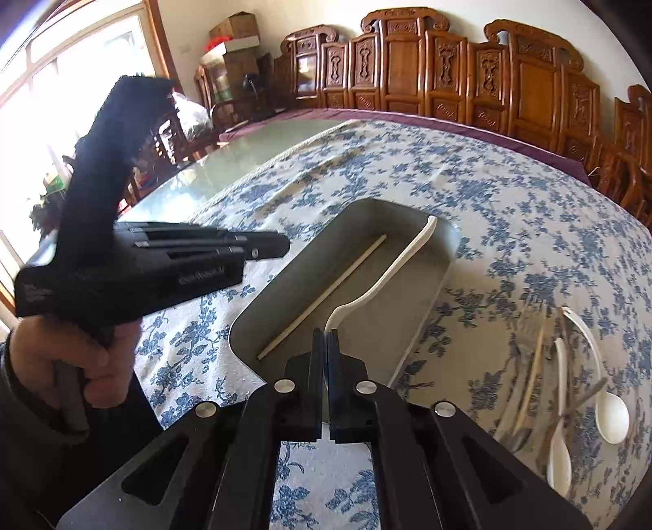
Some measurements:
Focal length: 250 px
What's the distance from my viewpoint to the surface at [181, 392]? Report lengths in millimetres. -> 201
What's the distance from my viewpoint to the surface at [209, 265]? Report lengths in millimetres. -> 106
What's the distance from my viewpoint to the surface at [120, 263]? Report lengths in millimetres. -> 73
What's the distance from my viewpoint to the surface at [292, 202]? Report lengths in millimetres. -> 388
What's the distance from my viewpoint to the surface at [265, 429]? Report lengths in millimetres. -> 58
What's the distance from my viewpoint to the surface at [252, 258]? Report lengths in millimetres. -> 155
